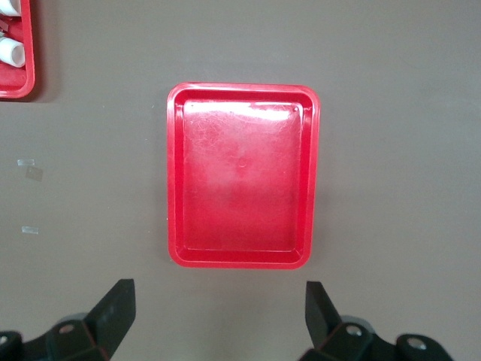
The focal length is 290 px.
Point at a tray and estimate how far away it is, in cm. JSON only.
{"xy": [243, 139], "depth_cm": 53.6}
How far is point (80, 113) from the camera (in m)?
0.527
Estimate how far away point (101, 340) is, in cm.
11.6
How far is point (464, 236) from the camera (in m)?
0.568
